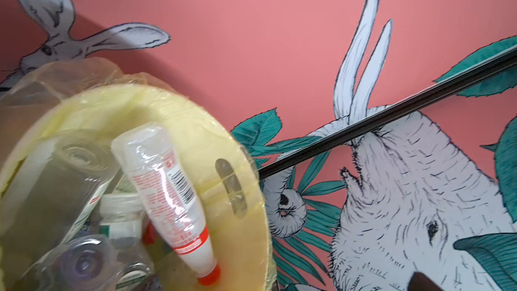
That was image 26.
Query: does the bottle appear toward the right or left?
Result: left
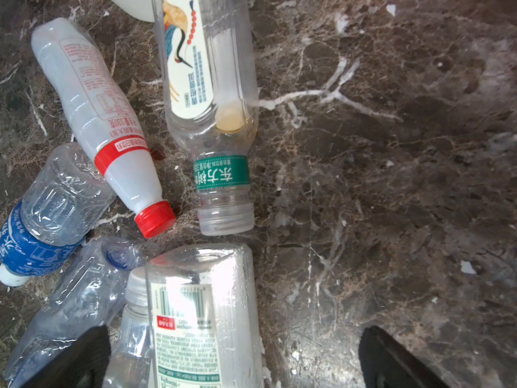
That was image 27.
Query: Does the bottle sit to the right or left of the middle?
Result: left
